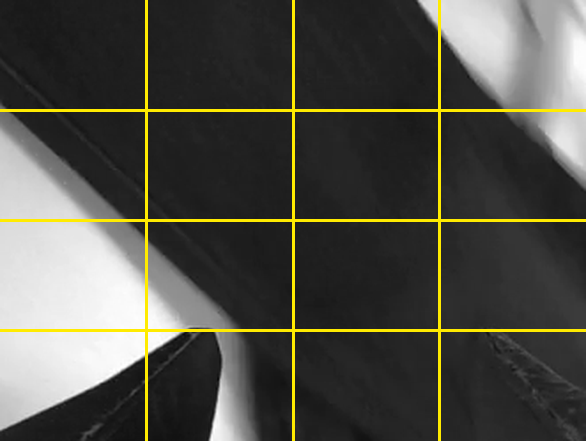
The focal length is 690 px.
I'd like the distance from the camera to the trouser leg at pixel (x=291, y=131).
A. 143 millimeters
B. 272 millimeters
B. 272 millimeters

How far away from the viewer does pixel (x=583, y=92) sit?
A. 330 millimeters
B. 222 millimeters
A. 330 millimeters

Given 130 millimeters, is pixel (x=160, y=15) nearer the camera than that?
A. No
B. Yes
A. No

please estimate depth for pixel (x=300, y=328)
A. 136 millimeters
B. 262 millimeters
B. 262 millimeters

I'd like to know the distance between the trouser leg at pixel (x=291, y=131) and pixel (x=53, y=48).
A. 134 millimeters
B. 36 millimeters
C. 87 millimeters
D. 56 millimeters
C. 87 millimeters

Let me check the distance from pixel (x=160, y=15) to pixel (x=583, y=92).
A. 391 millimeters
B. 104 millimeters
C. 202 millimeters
C. 202 millimeters

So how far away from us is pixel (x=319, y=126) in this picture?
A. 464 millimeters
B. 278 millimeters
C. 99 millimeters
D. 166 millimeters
B. 278 millimeters

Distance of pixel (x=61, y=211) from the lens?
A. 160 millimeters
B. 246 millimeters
B. 246 millimeters

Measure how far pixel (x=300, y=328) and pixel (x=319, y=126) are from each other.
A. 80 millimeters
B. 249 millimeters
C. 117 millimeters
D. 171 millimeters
A. 80 millimeters

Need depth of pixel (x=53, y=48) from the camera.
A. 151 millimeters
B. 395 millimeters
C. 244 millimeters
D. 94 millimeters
C. 244 millimeters

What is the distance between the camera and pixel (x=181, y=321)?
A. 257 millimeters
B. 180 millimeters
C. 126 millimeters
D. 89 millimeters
A. 257 millimeters

